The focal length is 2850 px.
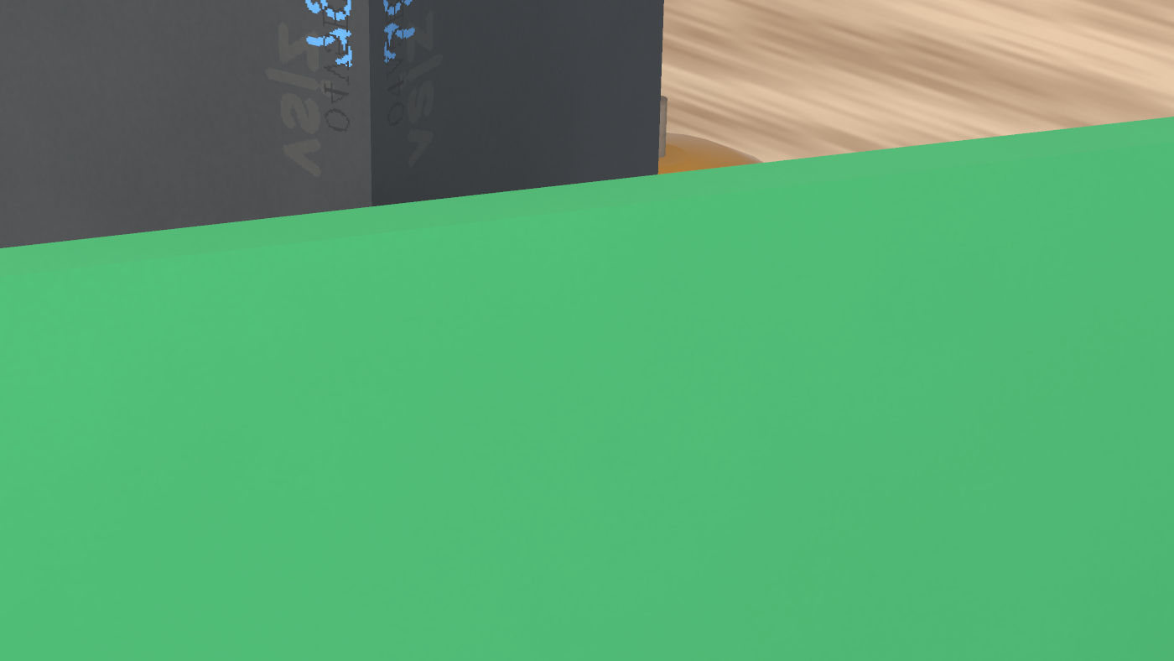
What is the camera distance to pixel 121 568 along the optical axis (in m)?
0.32

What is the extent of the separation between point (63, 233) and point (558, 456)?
7.1cm

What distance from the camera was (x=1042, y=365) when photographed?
34.9 centimetres

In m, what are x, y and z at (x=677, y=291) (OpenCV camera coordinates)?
(0.010, -0.004, 0.328)

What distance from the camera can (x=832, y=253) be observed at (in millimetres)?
332

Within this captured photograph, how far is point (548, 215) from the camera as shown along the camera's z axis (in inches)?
12.52

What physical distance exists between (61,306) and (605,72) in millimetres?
93

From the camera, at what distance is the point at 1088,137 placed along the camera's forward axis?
34.1cm

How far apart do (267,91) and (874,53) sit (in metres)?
0.57

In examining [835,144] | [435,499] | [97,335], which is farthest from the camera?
[835,144]

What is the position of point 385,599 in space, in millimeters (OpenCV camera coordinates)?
(-24, 32, 334)

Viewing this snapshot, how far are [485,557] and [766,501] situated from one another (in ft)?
0.12

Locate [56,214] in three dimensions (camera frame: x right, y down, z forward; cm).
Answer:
(-6.6, -1.4, 35.3)

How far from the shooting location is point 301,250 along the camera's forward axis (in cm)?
31.0

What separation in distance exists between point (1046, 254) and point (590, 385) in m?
0.06

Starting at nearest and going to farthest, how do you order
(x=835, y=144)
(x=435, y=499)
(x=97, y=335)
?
1. (x=97, y=335)
2. (x=435, y=499)
3. (x=835, y=144)

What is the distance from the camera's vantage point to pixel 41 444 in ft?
1.02

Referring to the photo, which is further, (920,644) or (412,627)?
(920,644)

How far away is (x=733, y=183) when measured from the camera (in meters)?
0.33

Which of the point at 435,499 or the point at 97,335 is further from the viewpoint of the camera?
the point at 435,499

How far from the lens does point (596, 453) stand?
1.096 ft

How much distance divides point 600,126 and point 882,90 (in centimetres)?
52.1

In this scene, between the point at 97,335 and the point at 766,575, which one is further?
the point at 766,575
